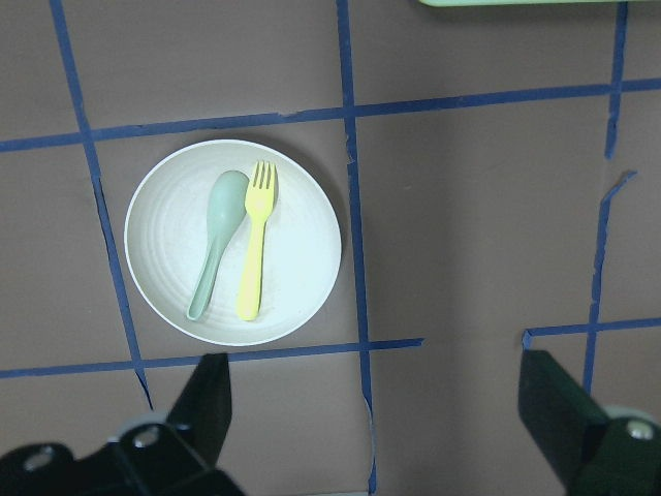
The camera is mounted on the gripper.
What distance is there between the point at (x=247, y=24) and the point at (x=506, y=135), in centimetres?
24.9 centimetres
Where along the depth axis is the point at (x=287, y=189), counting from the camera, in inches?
17.7 inches
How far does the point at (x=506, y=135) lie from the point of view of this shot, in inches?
17.4 inches
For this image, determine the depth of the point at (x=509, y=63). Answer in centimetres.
42.3 centimetres
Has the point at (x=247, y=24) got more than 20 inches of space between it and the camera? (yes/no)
no
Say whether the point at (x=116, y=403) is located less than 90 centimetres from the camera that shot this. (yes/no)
yes
